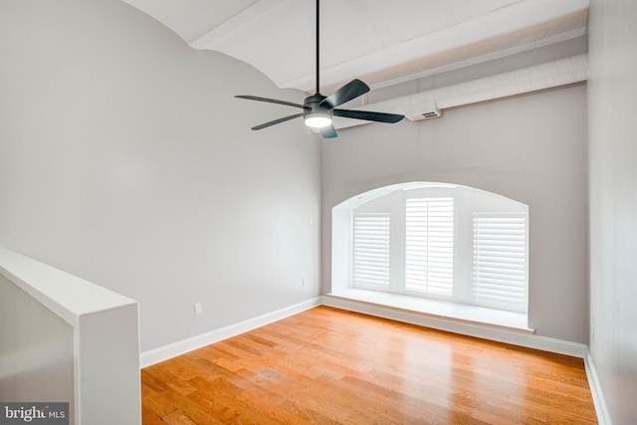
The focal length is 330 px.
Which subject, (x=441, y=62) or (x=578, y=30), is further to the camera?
(x=441, y=62)

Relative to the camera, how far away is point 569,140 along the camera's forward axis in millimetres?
3496

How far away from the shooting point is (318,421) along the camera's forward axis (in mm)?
2400

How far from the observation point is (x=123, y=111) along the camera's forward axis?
123 inches

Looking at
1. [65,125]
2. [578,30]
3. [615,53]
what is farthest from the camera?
[578,30]

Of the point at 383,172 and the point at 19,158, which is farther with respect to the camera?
the point at 383,172

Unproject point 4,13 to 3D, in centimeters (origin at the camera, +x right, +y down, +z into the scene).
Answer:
(-238, -151, 250)

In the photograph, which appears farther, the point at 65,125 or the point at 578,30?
the point at 578,30

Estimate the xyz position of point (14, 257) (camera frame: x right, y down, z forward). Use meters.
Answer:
(-2.06, 0.30, 2.23)

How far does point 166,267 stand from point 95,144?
4.42 ft

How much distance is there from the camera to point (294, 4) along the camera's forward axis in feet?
9.98

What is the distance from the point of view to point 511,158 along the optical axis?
3.84 meters

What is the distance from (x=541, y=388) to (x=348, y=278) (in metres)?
3.42

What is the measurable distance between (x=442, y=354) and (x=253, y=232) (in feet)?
8.72

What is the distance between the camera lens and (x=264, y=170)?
4512mm

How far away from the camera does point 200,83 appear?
377 cm

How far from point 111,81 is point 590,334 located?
516 cm

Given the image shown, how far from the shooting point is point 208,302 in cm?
384

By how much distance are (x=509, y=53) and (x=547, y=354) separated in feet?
11.1

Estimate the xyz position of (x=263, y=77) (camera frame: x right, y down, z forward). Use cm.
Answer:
(-76, -187, 455)

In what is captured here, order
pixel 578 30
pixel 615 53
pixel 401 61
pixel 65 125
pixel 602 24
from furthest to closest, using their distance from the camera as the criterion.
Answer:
pixel 401 61
pixel 578 30
pixel 65 125
pixel 602 24
pixel 615 53

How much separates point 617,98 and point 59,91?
4.01 metres

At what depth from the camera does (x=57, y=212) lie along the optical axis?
272 cm
